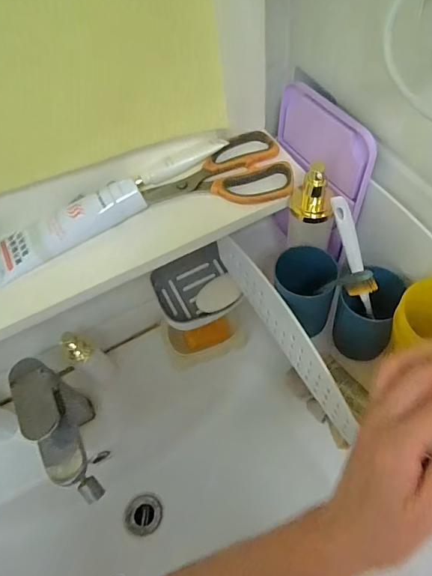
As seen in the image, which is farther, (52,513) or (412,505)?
(52,513)

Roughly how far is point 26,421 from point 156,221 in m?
0.264

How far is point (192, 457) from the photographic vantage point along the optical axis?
0.775m

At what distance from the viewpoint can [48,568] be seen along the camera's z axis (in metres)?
0.670

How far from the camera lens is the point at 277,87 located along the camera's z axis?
455mm

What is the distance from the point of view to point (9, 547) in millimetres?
649

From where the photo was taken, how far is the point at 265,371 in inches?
31.22

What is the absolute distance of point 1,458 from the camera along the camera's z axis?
65.5 centimetres

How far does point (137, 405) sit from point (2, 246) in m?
0.396

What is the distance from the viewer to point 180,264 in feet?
1.978

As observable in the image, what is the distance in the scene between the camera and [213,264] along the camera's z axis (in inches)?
24.16

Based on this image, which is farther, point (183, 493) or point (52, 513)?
point (183, 493)

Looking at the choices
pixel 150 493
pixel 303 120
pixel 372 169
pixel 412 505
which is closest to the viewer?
pixel 412 505

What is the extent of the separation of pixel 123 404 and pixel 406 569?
0.464m

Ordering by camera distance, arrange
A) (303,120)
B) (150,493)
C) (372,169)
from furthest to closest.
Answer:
(150,493)
(303,120)
(372,169)

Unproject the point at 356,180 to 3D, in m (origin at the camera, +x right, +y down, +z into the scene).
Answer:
(0.136, -0.104, 0.391)

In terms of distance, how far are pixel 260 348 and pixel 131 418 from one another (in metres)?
0.255

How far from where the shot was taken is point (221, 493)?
0.784 m

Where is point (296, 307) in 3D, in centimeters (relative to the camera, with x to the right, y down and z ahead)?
(8.7, 2.0, 44.0)

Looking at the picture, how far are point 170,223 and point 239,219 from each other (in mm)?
69

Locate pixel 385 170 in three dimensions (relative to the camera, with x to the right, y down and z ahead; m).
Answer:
(0.161, -0.111, 0.381)

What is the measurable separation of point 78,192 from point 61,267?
0.247ft

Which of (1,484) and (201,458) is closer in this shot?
(1,484)
